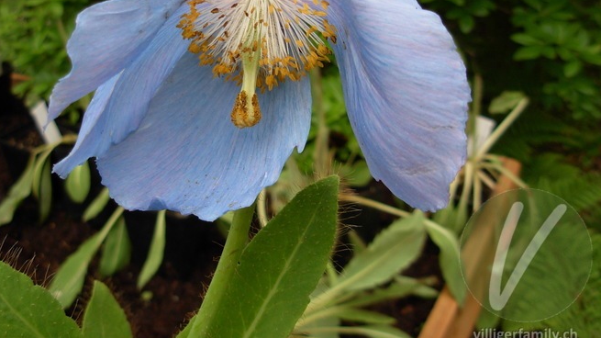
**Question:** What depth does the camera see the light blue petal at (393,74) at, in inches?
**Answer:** 7 inches

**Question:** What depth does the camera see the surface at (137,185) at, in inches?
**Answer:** 8 inches

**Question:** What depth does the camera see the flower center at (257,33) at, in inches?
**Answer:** 8 inches

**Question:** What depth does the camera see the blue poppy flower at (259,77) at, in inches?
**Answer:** 8 inches

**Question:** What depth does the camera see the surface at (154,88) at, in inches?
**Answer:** 8 inches

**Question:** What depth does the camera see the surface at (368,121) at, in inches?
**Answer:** 7 inches

